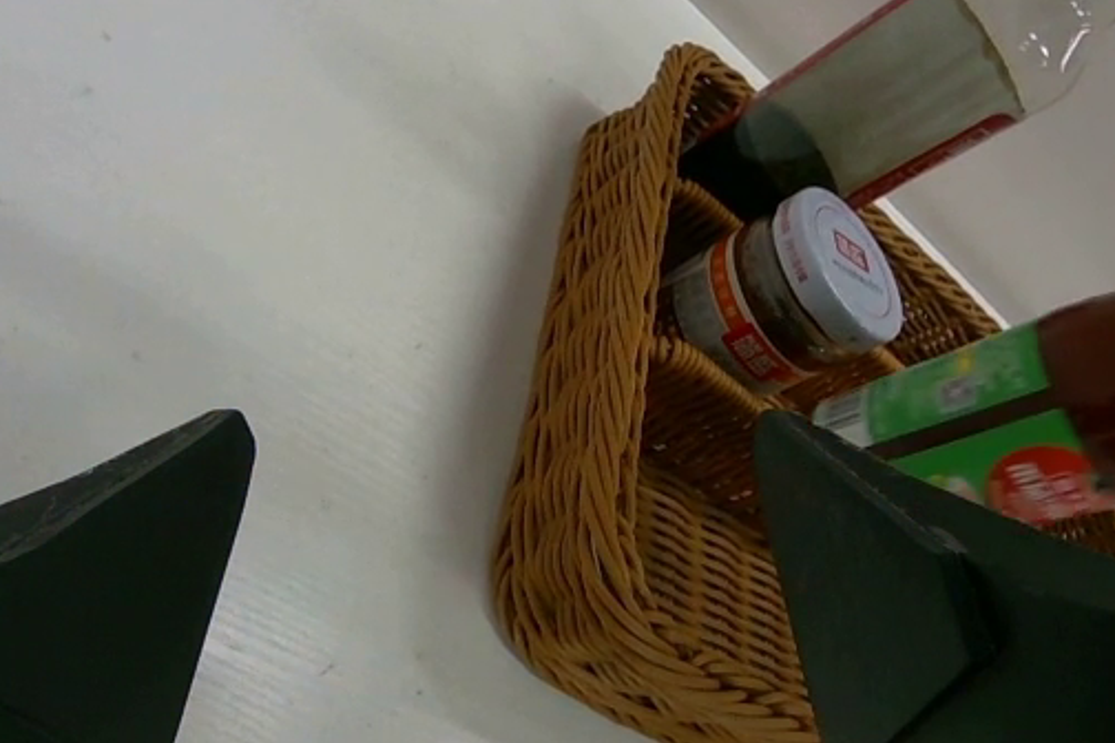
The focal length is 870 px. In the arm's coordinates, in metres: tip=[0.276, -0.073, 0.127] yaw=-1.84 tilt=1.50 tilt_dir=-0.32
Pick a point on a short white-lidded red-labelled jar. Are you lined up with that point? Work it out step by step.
Short white-lidded red-labelled jar: at (795, 295)
Where the gripper would land if it went straight down: (223, 592)
Gap right in the image ≈ 0.135 m
Gap up in the image ≈ 0.105 m
Image right, in the arm's axes = (cos(yaw), sin(yaw)) = (cos(-1.84), sin(-1.84)) = (-0.266, -0.964)
Image up, in the arm's axes = (-sin(yaw), cos(yaw)) = (0.964, -0.266)
Move = gap right * image right + gap up * image up = 0.135 * (-0.266, -0.964) + 0.105 * (0.964, -0.266) = (0.065, -0.158) m
Target = tip + move = (0.276, -0.073) + (0.065, -0.158) = (0.341, -0.231) m
Length of the move = sqrt(0.065^2 + (-0.158)^2) = 0.171 m
Lined up (within 0.02 m)? 0.171 >= 0.02, so no
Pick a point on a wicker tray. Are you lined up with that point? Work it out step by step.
Wicker tray: at (638, 598)
Where the gripper would land if it went straight down: (223, 592)
Gap right in the image ≈ 0.087 m
Gap up in the image ≈ 0.001 m
Image right, in the arm's axes = (cos(yaw), sin(yaw)) = (cos(-1.84), sin(-1.84)) = (-0.266, -0.964)
Image up, in the arm's axes = (-sin(yaw), cos(yaw)) = (0.964, -0.266)
Move = gap right * image right + gap up * image up = 0.087 * (-0.266, -0.964) + 0.001 * (0.964, -0.266) = (-0.022, -0.084) m
Target = tip + move = (0.276, -0.073) + (-0.022, -0.084) = (0.254, -0.157) m
Length of the move = sqrt((-0.022)^2 + (-0.084)^2) = 0.087 m
Lined up (within 0.02 m)? 0.087 >= 0.02, so no
